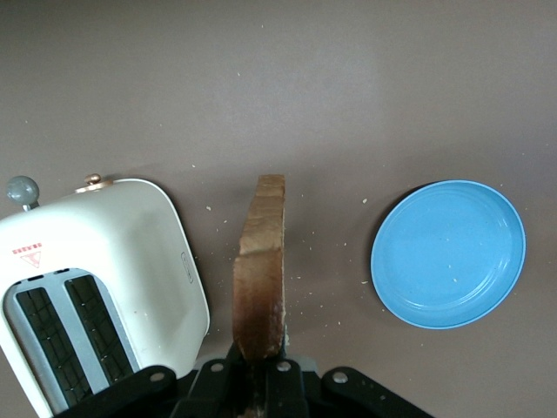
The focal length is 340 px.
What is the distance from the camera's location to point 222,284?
44.7 centimetres

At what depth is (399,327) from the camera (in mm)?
470

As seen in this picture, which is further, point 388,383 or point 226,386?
point 388,383

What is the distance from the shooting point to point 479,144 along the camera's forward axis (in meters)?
0.42

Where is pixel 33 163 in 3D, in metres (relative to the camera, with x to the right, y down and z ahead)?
(-0.300, -0.060, 0.404)

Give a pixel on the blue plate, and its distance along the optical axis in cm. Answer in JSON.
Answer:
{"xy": [448, 253], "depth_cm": 44.1}

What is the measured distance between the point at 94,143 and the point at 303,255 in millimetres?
291

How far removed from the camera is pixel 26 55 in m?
0.38

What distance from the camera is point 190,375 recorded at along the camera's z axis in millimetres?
121

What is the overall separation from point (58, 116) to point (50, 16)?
0.346ft

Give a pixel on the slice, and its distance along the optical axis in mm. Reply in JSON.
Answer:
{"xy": [258, 278], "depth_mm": 128}

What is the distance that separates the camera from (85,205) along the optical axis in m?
0.27

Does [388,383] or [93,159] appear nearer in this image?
[93,159]

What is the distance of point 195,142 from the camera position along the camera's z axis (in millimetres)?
406

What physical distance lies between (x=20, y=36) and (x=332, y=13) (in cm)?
35.0

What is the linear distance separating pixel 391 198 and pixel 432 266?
10.8 centimetres

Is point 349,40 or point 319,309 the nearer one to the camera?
point 349,40

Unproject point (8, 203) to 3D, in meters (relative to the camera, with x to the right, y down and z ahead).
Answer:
(-0.338, -0.012, 0.414)

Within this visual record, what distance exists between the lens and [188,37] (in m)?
0.38
